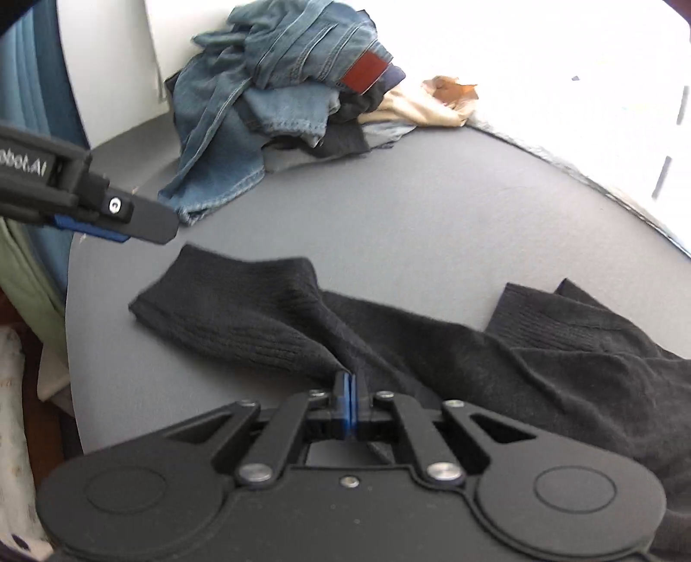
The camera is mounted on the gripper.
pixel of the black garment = (268, 319)
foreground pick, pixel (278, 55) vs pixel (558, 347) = pixel (558, 347)
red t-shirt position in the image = Not found
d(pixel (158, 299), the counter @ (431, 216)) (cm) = 29.9
